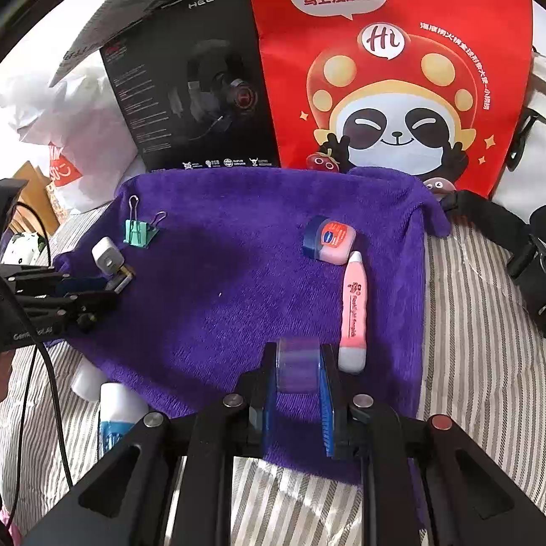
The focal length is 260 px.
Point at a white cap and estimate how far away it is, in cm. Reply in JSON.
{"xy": [352, 360], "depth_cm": 14.2}
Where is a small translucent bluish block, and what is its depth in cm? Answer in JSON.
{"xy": [297, 363], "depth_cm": 10.7}
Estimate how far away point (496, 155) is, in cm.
16.4
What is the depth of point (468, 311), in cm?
16.5
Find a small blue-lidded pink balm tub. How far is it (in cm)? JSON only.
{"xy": [331, 242], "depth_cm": 18.3}
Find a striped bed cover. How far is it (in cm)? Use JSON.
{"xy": [503, 378], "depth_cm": 13.2}
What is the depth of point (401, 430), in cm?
6.0
